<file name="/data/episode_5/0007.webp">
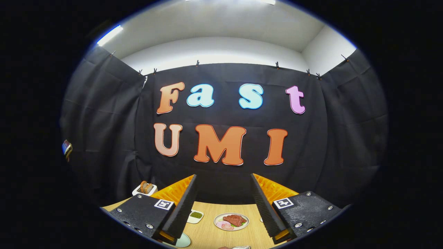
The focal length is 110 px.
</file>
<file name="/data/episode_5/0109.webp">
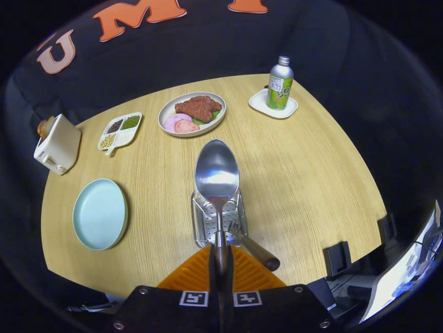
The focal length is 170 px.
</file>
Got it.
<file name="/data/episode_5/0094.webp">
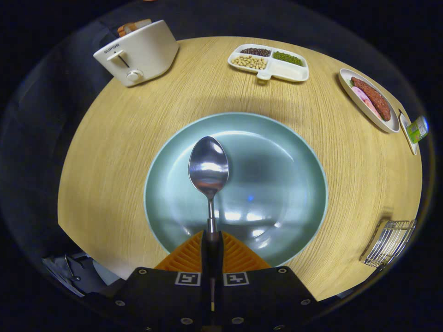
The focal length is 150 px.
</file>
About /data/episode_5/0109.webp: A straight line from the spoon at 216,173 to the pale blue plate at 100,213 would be 38.3 cm long.
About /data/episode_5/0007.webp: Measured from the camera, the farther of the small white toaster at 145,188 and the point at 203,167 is the point at 203,167.
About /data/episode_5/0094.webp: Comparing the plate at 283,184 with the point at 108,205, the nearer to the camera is the plate at 283,184.
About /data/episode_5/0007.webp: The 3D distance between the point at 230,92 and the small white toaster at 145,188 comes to 98.1 cm.
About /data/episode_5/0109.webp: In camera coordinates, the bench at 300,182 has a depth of 33.2 cm.
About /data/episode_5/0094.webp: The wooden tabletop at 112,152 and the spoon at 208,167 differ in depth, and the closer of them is the spoon.
